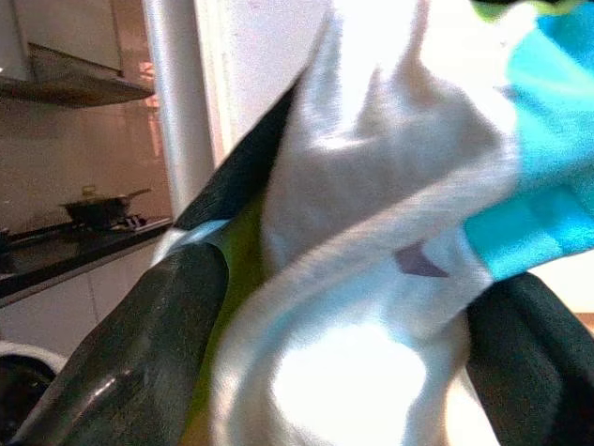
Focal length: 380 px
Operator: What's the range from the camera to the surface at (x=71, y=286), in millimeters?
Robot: Roughly 977 mm.
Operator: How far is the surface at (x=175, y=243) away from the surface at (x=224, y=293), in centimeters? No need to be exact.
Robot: Roughly 2 cm.
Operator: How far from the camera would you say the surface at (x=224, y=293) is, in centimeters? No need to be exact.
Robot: Roughly 10 cm.
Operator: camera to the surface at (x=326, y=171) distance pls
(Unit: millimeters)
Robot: Roughly 72 mm.
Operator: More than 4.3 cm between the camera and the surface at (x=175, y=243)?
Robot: Yes.
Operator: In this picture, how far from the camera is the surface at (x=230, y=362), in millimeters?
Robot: Roughly 78 mm.
